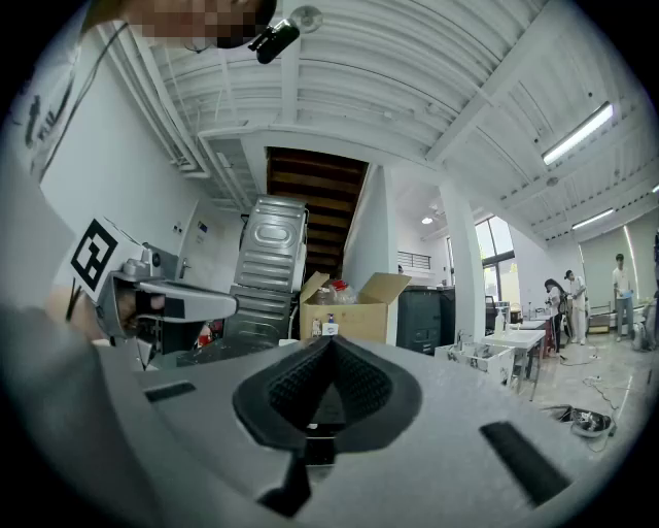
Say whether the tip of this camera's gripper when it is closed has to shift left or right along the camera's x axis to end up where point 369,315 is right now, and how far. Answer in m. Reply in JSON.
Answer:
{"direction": "right", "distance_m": 0.250}

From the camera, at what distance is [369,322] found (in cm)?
94.1

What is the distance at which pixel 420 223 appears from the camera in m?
4.218

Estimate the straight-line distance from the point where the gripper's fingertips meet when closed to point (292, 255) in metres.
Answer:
1.188

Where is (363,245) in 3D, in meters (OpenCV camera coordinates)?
(0.440, -0.188, 2.040)

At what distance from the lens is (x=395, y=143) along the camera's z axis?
1439 mm

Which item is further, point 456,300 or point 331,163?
point 331,163

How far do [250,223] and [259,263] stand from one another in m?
0.372

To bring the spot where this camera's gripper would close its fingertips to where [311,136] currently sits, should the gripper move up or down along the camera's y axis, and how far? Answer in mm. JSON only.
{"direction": "up", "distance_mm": 1323}

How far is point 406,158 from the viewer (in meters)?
1.451

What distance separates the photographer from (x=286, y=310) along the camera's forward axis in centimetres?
113.5

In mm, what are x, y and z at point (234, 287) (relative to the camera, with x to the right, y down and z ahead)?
(-761, 214, 1095)

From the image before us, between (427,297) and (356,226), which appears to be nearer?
(427,297)

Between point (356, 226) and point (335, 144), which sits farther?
point (356, 226)

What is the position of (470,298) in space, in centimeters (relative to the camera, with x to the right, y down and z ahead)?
(135.5, 37.6, 119.2)

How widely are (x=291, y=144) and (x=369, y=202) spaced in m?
1.206

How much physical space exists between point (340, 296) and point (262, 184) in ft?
6.449

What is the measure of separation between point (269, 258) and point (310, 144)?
1283mm

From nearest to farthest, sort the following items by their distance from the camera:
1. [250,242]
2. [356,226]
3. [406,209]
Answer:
[250,242], [356,226], [406,209]

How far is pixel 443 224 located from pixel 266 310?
5.173 meters

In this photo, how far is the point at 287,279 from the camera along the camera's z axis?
119.6 centimetres

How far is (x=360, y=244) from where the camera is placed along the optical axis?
85.94 inches

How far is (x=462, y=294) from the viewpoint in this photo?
4.225ft

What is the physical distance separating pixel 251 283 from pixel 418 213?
4.263 metres

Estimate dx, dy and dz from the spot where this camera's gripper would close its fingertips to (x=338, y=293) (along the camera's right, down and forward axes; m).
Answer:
(0.064, 0.213, 1.109)

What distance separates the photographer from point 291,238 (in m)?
1.279

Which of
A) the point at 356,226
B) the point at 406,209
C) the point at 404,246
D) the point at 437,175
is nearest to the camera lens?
the point at 437,175
